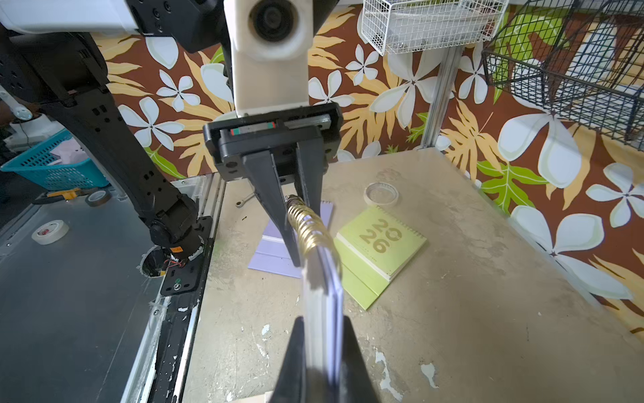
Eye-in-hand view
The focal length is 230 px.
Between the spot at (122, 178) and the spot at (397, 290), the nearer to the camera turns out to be the spot at (122, 178).
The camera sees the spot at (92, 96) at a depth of 0.293 meters.
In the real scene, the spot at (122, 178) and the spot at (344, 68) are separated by 0.570 meters, point to point.
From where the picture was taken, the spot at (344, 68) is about 0.639 meters away.
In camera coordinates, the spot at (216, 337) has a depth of 0.405 meters.
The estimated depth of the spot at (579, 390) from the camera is 0.322 meters.
